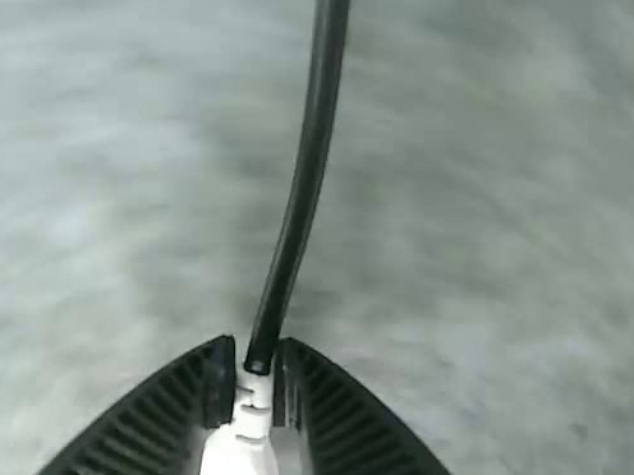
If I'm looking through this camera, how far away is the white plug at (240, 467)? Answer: Approximately 133 millimetres
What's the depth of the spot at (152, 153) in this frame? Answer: Approximately 121 millimetres
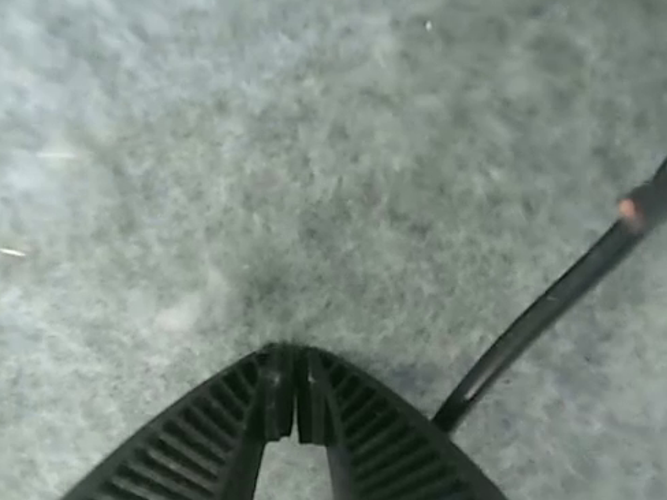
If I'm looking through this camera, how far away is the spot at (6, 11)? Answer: Approximately 109 millimetres
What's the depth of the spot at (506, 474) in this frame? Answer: Approximately 123 millimetres
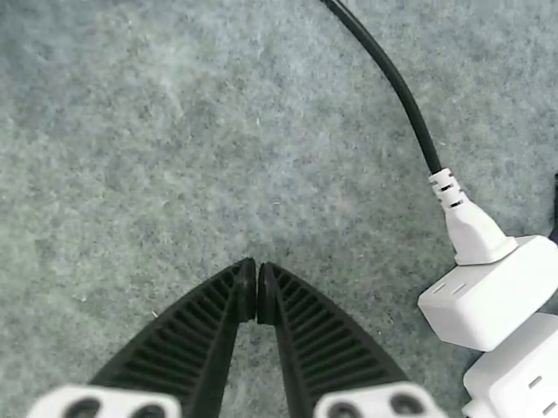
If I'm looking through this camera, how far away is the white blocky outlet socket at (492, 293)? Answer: Approximately 141 millimetres
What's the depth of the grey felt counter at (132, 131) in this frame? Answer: Approximately 143 millimetres
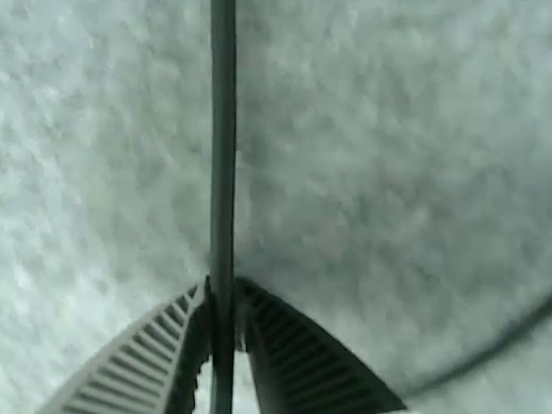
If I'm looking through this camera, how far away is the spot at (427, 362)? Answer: Approximately 119 millimetres
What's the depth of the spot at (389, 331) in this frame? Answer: Approximately 118 millimetres
